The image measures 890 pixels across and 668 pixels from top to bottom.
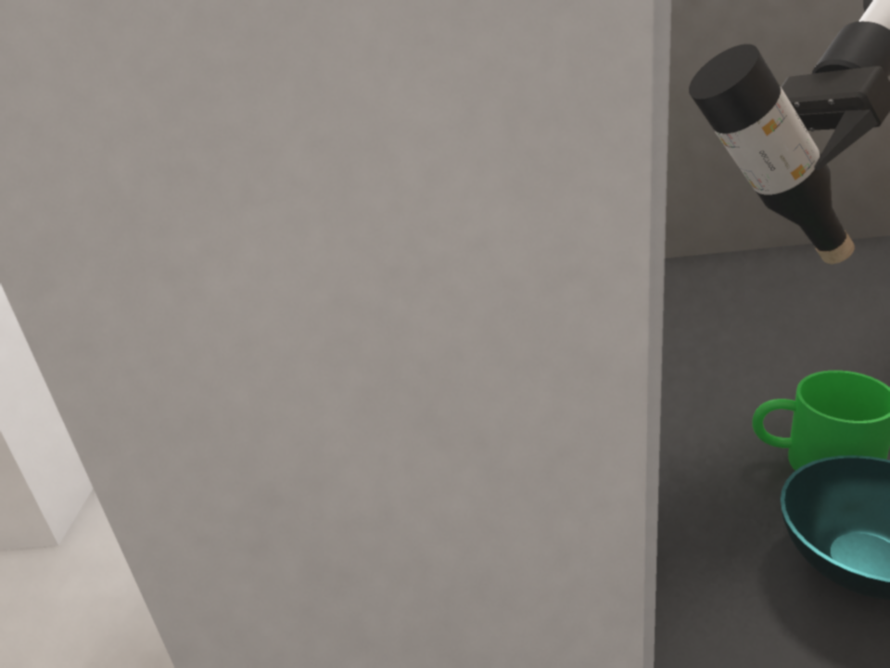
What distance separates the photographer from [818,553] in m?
0.591

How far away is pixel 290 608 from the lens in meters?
0.272

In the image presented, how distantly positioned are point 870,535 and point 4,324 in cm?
156.1

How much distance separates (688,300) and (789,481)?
0.436 metres

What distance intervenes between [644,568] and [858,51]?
62.1 centimetres

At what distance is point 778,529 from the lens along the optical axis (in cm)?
68.6

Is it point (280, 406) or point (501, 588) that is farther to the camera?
point (501, 588)

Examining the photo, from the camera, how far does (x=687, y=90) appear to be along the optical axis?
1.051 metres

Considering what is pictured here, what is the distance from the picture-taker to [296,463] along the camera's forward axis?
9.23 inches

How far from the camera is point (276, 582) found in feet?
0.872

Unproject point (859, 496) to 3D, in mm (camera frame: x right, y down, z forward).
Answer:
(366, 143, 680)

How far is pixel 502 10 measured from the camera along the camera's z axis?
0.512ft

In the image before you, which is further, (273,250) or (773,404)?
(773,404)

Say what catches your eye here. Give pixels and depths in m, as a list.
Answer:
- bottle (770, 145): 0.636 m

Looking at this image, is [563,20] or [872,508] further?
[872,508]

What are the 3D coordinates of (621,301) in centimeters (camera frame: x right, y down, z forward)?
(4.2, -0.8, 18.4)

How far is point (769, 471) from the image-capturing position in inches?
29.54

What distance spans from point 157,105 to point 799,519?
0.647 metres
